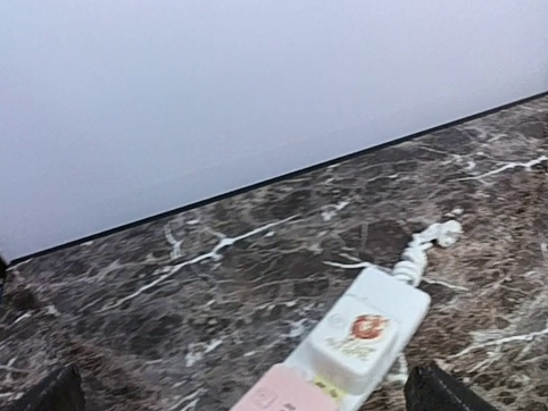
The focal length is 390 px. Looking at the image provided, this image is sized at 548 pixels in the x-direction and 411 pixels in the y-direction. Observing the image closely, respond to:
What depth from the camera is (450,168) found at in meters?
0.547

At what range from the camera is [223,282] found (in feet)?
1.498

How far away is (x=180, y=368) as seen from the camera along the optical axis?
0.376m

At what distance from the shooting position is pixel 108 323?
427 millimetres

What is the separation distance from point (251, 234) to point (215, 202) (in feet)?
0.295

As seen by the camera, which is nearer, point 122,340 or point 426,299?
point 426,299

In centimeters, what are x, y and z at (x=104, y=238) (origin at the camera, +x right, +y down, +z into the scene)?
(-25.1, 5.2, 53.9)

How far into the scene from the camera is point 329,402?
0.249 meters

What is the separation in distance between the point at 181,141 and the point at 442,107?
0.451 metres

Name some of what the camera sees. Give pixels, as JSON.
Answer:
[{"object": "strip", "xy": [387, 304]}]

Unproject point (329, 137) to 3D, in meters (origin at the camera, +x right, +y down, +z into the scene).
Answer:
(0.087, -0.105, 0.599)

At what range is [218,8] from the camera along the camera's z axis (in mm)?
429

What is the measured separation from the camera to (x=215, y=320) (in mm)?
416

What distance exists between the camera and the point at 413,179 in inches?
21.28

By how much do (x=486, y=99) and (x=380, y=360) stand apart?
1.942 feet

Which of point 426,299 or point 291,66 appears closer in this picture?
point 426,299

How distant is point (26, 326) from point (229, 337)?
0.282 metres

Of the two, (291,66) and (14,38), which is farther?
(291,66)
